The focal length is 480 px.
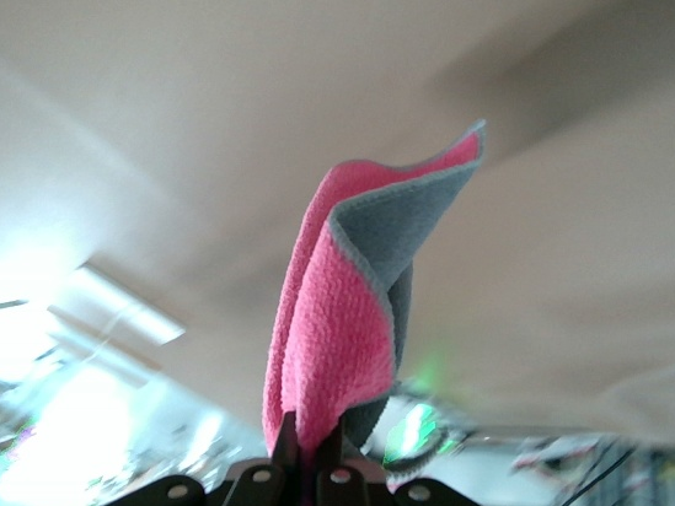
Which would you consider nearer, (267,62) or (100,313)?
(267,62)

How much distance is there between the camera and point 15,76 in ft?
1.839

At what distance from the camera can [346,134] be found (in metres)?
0.466

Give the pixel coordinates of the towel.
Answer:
[344,328]

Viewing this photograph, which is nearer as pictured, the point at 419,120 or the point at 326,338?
the point at 326,338

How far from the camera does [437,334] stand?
2.232 ft

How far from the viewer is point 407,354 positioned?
753 millimetres

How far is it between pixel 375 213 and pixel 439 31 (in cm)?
26.4

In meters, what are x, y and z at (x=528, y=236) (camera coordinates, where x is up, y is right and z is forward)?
(0.017, 0.197, 0.487)

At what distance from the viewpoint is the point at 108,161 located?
62.4cm

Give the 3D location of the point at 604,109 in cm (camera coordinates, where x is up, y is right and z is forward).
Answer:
(11.2, 20.8, 36.7)

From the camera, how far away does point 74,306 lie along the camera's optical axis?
106.7 centimetres

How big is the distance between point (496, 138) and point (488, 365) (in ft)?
1.306

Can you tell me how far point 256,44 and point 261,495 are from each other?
402mm

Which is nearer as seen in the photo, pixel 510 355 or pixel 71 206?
pixel 510 355

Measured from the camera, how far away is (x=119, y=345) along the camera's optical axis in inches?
46.37

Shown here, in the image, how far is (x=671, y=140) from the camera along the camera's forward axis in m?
0.366

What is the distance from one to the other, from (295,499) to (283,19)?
37.8 centimetres
